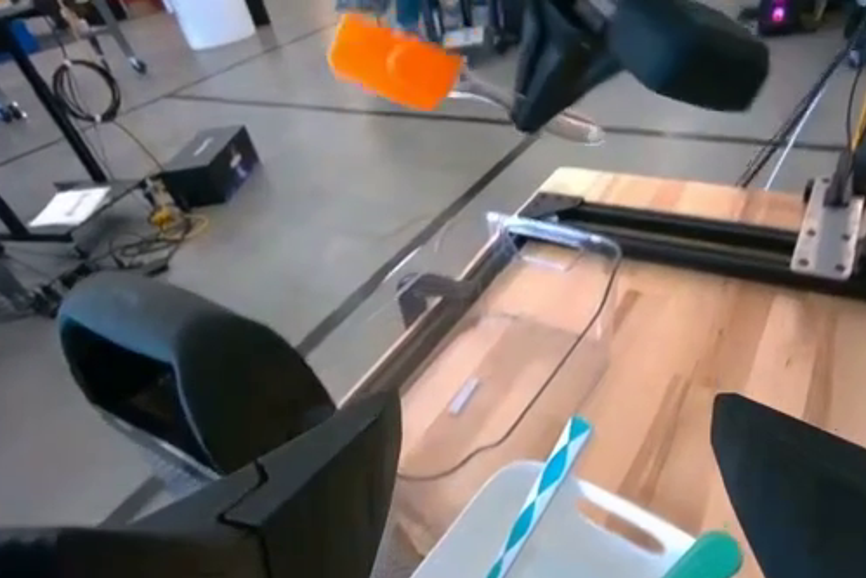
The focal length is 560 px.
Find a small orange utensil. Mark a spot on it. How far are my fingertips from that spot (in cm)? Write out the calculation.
Where the fingertips would meet: pixel (558, 415), depth: about 11.0 cm
Small orange utensil: pixel (380, 58), depth: about 25.1 cm
Ahead = object depth - fingertip depth = 25.1 - 11.0 = 14.1 cm
Right of the fingertips: about -6.6 cm
Down from the fingertips: about -13.5 cm
Straight-line distance = sqrt(ahead^2 + right^2 + down^2) = sqrt(14.1^2 + (-6.6)^2 + (-13.5)^2) = 20.6 cm
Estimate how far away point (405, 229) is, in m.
2.397
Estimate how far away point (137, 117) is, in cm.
395.6
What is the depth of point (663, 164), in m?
2.562
